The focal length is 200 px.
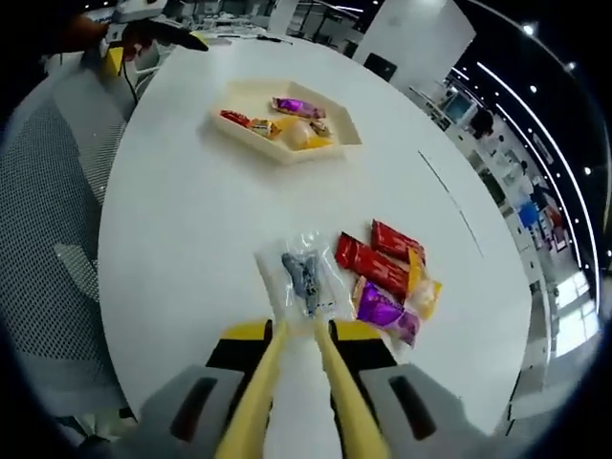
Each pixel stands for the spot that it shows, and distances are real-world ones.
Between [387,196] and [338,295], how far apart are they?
16.5 cm

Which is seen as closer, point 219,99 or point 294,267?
point 294,267

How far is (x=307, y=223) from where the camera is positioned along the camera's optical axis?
188 millimetres

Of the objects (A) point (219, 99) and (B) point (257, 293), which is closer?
(B) point (257, 293)

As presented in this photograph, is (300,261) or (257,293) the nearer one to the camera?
(257,293)

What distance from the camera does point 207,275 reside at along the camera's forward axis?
13.6cm

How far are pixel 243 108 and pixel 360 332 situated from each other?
299 millimetres

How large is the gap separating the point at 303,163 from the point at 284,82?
0.630 feet

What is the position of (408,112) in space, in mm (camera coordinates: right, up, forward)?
(428, 483, 626)

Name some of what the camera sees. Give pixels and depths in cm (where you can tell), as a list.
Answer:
- clear packet (305, 276)
- white table (191, 210): 15.5 cm

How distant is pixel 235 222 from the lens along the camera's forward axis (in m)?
0.165

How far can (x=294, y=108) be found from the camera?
0.862 ft

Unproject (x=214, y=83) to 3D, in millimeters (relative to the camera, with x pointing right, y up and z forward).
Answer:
(-167, 282, 279)

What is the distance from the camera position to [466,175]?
523 mm

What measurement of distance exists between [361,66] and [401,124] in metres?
1.013

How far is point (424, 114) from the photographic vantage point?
30.86 inches

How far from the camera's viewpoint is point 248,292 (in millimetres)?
141

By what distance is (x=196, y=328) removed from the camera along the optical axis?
115 millimetres
